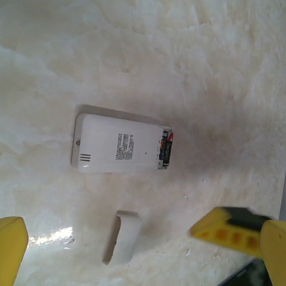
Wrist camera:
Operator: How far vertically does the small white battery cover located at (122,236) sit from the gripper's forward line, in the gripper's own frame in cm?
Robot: down: 13.8
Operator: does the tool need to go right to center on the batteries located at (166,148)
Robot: yes
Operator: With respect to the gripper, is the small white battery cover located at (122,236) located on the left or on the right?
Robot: left
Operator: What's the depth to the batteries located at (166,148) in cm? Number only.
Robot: 28.1
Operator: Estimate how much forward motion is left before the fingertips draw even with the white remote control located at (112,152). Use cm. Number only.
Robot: 12.8
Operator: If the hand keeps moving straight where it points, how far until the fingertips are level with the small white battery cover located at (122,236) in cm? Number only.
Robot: 12.4
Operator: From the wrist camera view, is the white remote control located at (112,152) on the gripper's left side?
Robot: yes
